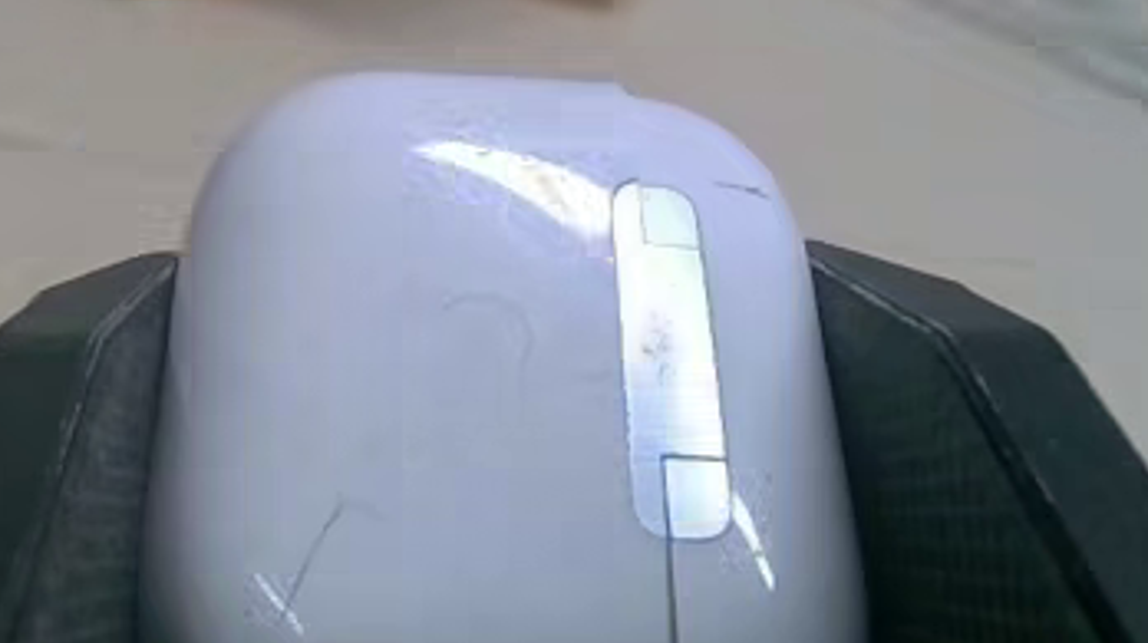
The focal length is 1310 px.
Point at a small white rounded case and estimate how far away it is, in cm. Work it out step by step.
Location: (503, 549)
Edges: (161, 432), (845, 486)
Apparent size = √((845 - 161)² + (486 - 432)²) = 686 px
Real size ≈ 4.3 cm
Depth = focal length × real size / apparent size = 1310 × 4.3 / 686 = 8.2 cm
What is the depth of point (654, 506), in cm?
7.7
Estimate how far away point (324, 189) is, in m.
0.092
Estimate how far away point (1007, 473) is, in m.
0.065
